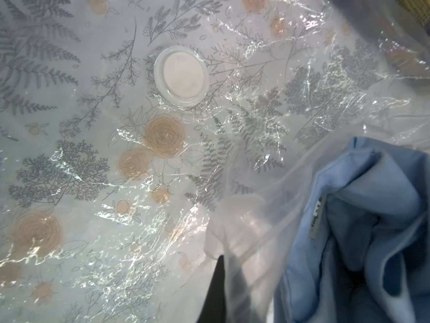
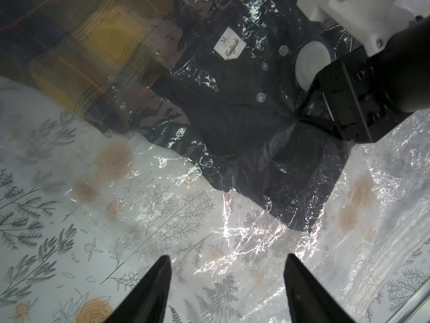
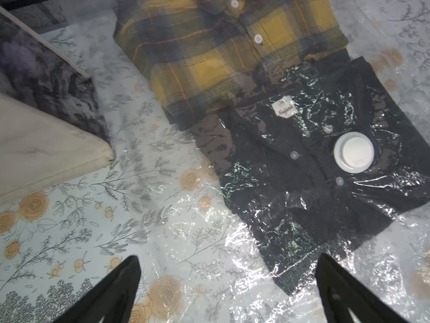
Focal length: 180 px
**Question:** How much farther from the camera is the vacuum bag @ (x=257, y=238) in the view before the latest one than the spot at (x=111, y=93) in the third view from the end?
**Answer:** 4.5 centimetres

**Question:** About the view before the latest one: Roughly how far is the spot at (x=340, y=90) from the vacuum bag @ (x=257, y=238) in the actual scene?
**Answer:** 17.5 centimetres

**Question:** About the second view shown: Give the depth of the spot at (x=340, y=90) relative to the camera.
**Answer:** 13.3 centimetres

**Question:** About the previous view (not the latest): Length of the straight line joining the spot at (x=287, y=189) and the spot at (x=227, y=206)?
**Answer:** 7.7 centimetres

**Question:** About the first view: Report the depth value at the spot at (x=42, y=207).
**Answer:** 17.9 centimetres

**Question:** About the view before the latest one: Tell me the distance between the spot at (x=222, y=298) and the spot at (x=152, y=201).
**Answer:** 14.1 centimetres

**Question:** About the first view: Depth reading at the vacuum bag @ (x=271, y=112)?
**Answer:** 20.5 centimetres

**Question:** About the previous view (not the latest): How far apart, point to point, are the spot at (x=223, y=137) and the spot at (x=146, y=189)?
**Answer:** 10.8 centimetres

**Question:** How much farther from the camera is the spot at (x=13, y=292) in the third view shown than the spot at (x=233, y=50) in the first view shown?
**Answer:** 4.7 centimetres

